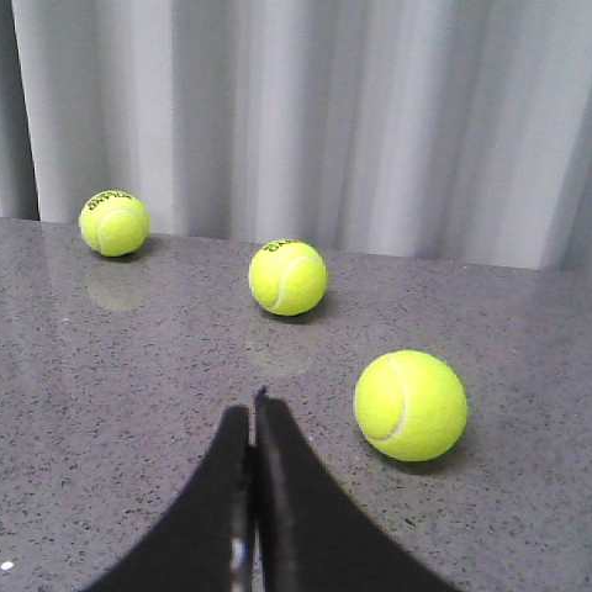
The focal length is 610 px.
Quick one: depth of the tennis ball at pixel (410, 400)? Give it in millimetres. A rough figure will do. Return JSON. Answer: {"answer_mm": 350}
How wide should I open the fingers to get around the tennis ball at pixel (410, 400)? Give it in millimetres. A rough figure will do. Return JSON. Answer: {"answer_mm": 65}
